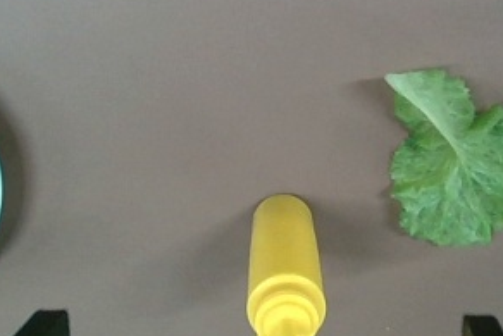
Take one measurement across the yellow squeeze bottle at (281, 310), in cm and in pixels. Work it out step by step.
Actual size ≈ 4.8 cm
Edge pixels: (246, 299), (322, 323)
Size in the image = √((322 - 246)² + (323 - 299)²) = 80 px
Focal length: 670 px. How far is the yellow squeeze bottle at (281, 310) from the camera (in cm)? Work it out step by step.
Depth = focal length × actual size / size in the image = 670 × 4.8 / 80 = 40.2 cm
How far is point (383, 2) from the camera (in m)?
0.50
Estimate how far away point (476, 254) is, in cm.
55.1
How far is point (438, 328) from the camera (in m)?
0.56
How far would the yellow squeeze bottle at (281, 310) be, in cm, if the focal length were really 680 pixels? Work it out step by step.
Depth = focal length × actual size / size in the image = 680 × 4.8 / 80 = 40.8 cm
